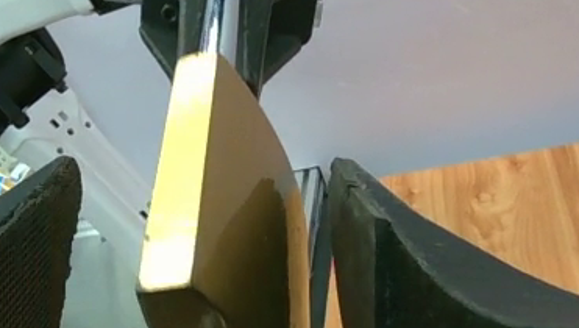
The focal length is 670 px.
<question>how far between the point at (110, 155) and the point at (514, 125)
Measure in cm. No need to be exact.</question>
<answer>About 49 centimeters</answer>
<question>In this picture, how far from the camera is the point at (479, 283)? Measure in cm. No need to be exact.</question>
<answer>About 8 centimeters</answer>
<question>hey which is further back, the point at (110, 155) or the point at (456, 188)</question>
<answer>The point at (456, 188)</answer>
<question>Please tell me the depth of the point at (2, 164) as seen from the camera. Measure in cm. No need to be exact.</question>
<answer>About 114 centimeters</answer>
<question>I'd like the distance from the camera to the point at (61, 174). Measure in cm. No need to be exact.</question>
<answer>About 13 centimeters</answer>
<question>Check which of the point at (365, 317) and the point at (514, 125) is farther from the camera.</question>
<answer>The point at (514, 125)</answer>
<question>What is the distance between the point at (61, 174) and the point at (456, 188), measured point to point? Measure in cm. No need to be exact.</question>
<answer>About 70 centimeters</answer>
